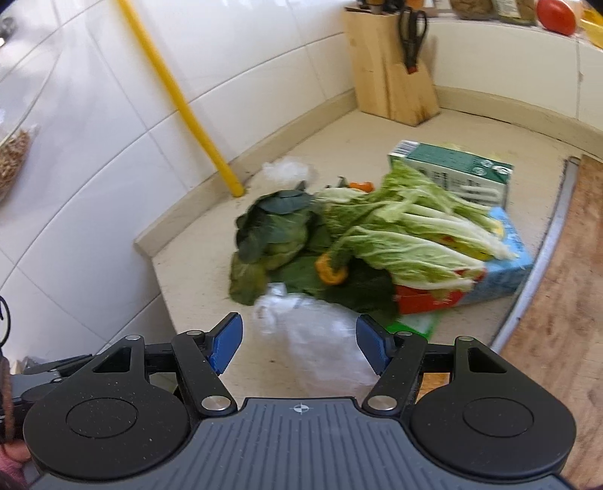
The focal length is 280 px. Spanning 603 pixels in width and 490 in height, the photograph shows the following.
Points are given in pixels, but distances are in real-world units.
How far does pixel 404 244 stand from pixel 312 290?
0.098 m

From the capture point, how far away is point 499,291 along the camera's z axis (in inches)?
6.88

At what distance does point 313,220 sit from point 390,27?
314mm

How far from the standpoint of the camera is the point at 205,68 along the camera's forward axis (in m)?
0.352

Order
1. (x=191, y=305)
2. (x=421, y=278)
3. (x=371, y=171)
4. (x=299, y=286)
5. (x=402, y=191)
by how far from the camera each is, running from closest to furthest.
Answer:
(x=421, y=278)
(x=402, y=191)
(x=299, y=286)
(x=191, y=305)
(x=371, y=171)

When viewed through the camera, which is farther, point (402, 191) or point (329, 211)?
point (329, 211)

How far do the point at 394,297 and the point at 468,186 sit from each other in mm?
128

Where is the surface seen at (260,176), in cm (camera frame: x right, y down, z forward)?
(-7.1, -13.1, 46.0)

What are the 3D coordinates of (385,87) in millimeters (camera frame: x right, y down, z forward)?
(138, -278, 395)

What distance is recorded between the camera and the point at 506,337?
0.510ft

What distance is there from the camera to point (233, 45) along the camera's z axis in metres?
0.354

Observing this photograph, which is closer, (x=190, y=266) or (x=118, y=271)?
(x=190, y=266)

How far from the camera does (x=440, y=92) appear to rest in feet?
1.322

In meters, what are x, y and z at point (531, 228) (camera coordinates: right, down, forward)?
(0.226, -0.026, 0.209)

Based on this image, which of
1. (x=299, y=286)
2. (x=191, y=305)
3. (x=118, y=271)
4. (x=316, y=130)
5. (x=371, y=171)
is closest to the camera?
(x=299, y=286)

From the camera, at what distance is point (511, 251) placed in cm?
16.1

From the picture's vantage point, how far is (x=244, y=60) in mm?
378

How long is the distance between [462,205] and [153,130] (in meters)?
0.415

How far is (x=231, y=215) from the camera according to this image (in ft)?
1.345

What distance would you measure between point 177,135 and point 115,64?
0.162 meters

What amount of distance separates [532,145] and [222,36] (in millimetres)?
499

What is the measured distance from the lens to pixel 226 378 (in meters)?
0.231

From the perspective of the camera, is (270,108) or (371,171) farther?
(270,108)
